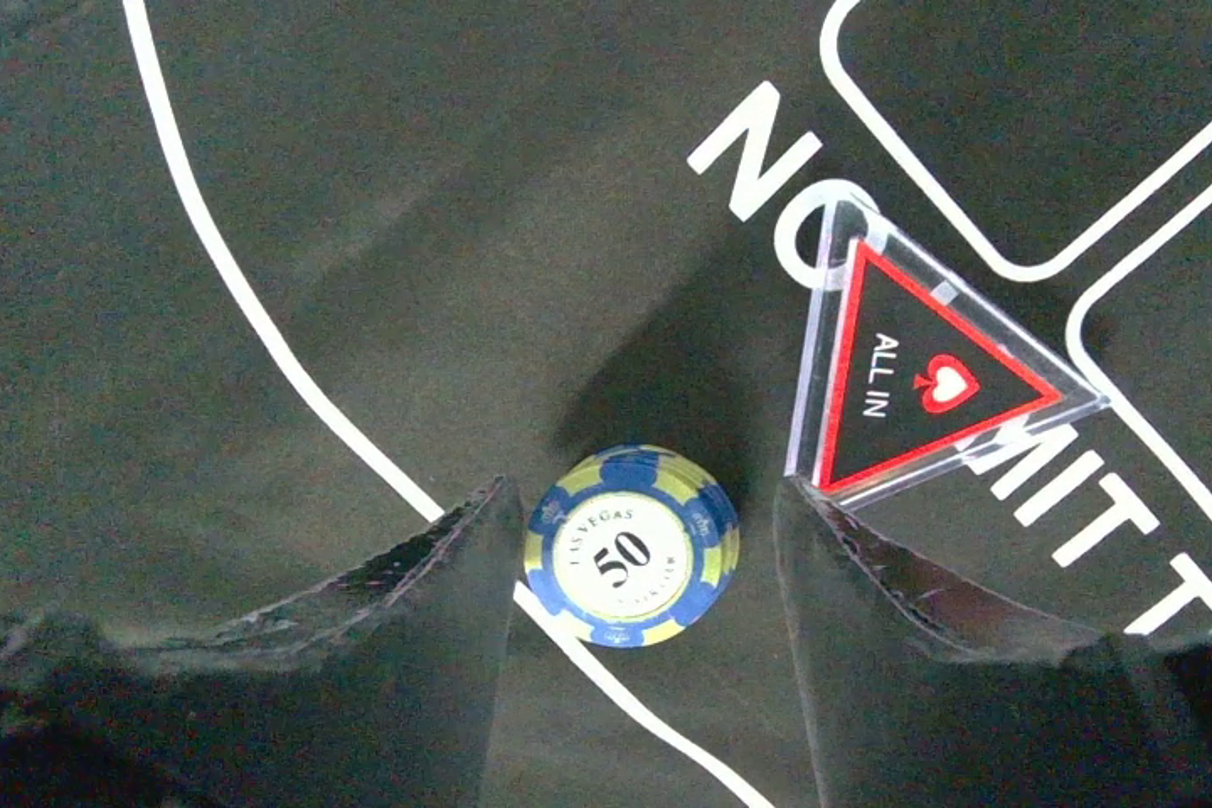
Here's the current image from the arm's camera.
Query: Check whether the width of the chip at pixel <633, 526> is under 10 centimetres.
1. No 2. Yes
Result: 2
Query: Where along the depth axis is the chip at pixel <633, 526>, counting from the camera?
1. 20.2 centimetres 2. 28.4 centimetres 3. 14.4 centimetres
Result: 3
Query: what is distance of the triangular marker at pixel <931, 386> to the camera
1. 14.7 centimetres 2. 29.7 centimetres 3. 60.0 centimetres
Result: 1
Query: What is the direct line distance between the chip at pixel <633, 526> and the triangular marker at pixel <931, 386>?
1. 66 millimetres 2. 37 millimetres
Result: 1
